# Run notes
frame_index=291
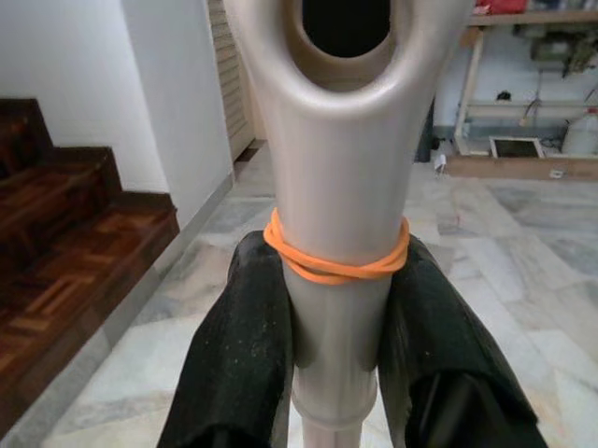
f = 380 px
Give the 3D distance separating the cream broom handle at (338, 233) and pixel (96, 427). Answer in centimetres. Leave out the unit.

107.7

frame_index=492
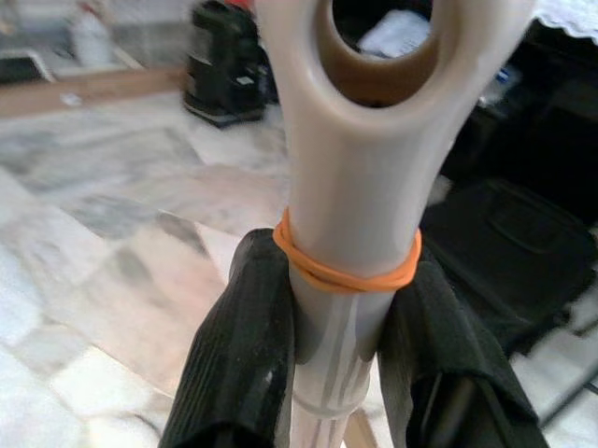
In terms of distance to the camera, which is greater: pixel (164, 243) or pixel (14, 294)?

pixel (164, 243)

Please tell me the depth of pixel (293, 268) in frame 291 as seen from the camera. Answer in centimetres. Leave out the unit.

6.6

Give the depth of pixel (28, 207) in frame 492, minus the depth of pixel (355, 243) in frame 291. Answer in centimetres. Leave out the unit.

100.2

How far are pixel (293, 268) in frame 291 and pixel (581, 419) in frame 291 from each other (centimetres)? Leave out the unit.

109.5

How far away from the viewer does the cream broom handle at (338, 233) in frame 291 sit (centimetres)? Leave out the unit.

6.0

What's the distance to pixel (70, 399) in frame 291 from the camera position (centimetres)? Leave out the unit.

93.6

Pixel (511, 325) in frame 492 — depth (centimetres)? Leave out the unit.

80.3

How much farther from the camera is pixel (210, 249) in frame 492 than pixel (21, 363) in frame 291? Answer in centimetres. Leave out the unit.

22.5

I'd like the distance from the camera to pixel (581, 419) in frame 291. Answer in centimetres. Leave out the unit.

85.3

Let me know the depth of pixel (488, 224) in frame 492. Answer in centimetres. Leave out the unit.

96.3

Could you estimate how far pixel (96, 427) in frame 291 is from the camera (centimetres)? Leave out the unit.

89.0

